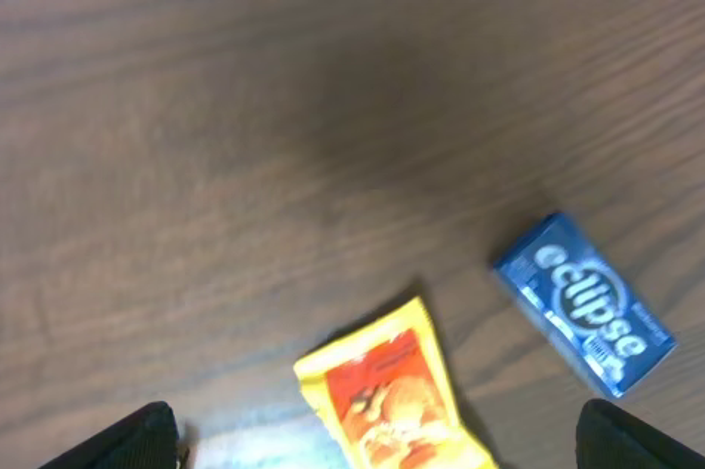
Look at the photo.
The orange-yellow packet at column 405, row 400 closer than 2 in to the fingertips? True or false? false
how far is the Eclipse box at column 585, row 302 in front of gripper along the direction its pointing 4.3 in along the approach axis.
What lateral offset separates the Eclipse box at column 585, row 302 from the gripper's fingertips? Maybe 3.6 in to the right.
